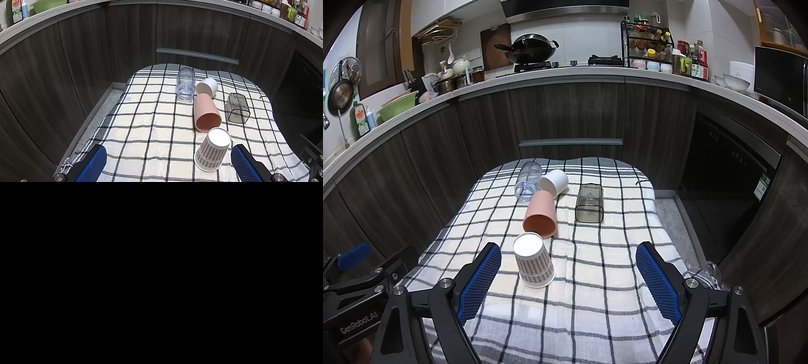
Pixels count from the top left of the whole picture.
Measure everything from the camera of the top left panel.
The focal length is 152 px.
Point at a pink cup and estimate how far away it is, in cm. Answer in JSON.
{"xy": [206, 112], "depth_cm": 38.4}
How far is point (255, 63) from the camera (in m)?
0.944
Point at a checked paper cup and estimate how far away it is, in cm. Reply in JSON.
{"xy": [212, 150], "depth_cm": 28.8}
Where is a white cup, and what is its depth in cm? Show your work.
Pixel: (206, 88)
Endpoints: (196, 84), (218, 89)
Apparent size = √((218 - 196)² + (89 - 84)²) = 23 px
Physical size ≈ 8.0 cm
Depth = focal length · physical size / apparent size = 152 · 8.0 / 23 = 52.9 cm
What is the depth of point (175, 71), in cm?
67.4
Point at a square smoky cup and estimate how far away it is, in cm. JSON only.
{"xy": [238, 108], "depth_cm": 43.0}
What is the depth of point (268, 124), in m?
0.453
